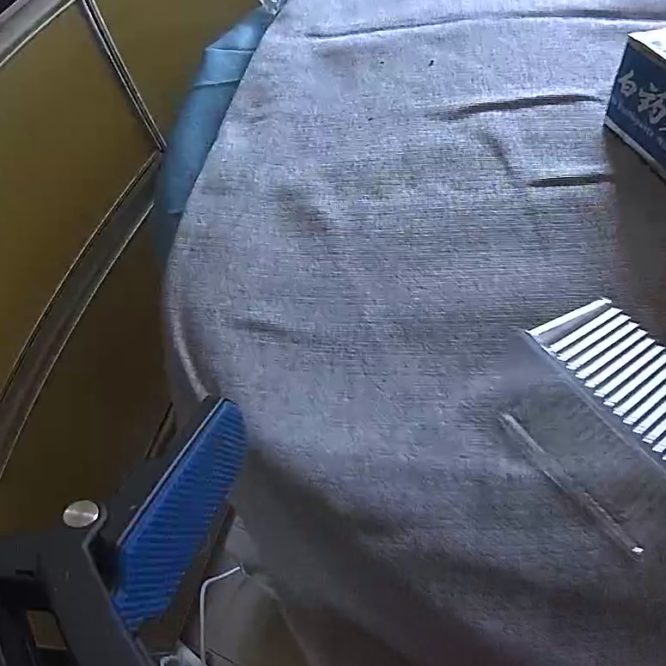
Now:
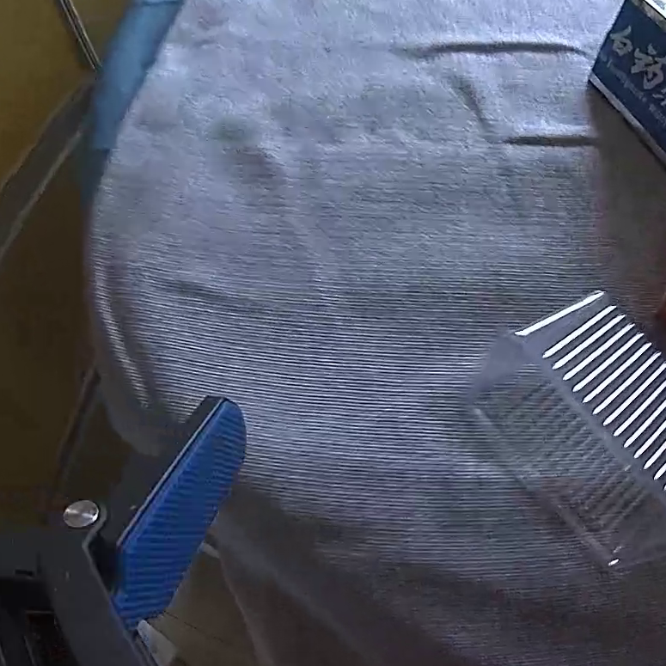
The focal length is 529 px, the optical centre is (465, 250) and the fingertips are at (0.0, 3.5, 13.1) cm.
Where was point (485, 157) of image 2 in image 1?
[512, 200]
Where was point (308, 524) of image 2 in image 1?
[355, 520]
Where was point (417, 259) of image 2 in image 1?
[453, 291]
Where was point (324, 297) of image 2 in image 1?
[373, 327]
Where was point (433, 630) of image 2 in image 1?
[469, 618]
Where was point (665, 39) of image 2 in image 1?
[663, 75]
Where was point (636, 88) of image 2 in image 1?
[644, 124]
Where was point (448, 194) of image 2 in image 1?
[479, 234]
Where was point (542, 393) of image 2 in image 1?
[568, 400]
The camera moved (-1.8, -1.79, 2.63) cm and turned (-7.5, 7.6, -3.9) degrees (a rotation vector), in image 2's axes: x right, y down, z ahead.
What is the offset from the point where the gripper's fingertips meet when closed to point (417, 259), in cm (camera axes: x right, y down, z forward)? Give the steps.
In image 1: (453, 291)
Lens distortion: small
Corrected for the turn = (453, 291) rotated by (7.5, -7.6, 3.9) degrees = (382, 218)
Disparity in y = 218 - 259 = -41 px
Pixels from centre = 218 - 250 = -32 px
Depth = (focal length * move down - pixels from centre * move ahead) / disparity = (529 * (-1.79) - (-32) * 2.63) / (-41) = (-946.91 - (-84.16)) / (-41) = -862.75 / (-41) = 21.0 cm
Right of the camera = (x - centre x) * depth / focal length = (417 - 465) * 21.0 / 529 = -1.9 cm
Down from the camera = (y - centre y) * depth / focal length = (259 - 250) * 21.0 / 529 = 0.4 cm
From the fingertips = (right, down, depth) - fingertips = (-1.9, 0.4, 21.0) - (0.0, 3.5, 13.1) = (-1.9, -3.1, 7.9) cm
Between the fingers? no
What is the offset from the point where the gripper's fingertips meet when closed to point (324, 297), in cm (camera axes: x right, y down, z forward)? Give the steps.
In image 1: (373, 327)
Lens distortion: small
Corrected for the turn = (373, 327) rotated by (7.5, -7.6, 3.9) degrees = (297, 250)
Disparity in y = 250 - 297 = -47 px
Pixels from centre = 250 - 250 = 0 px
Depth = (focal length * move down - pixels from centre * move ahead) / disparity = (529 * (-1.79) - 0 * 2.63) / (-47) = (-946.91 - 0) / (-47) = -946.91 / (-47) = 20.1 cm
Right of the camera: about -5.5 cm
Down from the camera: about 1.9 cm
From the fingertips = (right, down, depth) - fingertips = (-5.5, 1.9, 20.1) - (0.0, 3.5, 13.1) = (-5.5, -1.6, 7.0) cm
Between the fingers? no
